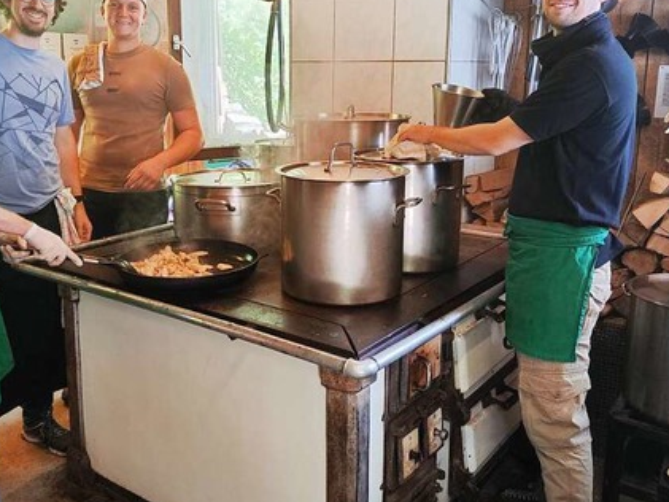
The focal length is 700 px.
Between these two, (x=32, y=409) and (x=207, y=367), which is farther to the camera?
(x=32, y=409)

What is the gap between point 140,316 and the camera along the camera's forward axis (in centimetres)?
201

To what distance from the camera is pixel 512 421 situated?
2553 millimetres

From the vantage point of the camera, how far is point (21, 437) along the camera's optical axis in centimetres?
285

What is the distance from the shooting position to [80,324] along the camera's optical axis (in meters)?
2.22

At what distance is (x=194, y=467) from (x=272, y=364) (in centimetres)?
49

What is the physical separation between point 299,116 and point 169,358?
1.80 metres

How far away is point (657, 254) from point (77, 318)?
7.29 ft

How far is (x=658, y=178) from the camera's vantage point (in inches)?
113

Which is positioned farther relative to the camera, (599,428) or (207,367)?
(599,428)

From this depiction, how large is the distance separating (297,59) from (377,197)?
1862 millimetres

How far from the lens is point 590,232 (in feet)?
6.22

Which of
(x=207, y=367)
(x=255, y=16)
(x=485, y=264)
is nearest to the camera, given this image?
(x=207, y=367)

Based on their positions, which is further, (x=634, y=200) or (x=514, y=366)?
(x=634, y=200)

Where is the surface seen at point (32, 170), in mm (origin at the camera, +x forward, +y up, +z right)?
(2367, 278, -1050)

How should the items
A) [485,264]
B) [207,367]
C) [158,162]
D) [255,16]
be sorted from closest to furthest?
[207,367], [485,264], [158,162], [255,16]

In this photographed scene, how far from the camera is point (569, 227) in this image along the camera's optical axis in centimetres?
190

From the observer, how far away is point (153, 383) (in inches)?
80.7

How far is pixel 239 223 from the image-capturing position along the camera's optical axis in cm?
222

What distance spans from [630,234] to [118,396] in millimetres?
2084

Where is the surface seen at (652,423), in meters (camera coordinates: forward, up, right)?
(2.38, -0.55, 1.02)

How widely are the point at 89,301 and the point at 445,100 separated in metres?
1.36

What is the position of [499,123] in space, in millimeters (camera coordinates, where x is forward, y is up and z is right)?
(1864, 337, 432)
